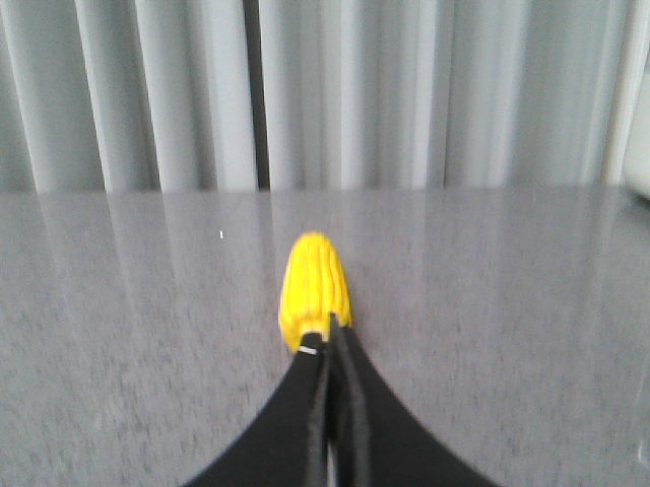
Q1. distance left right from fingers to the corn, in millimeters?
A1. left by 9 millimeters

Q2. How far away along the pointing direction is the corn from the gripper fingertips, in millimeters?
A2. about 219 millimeters

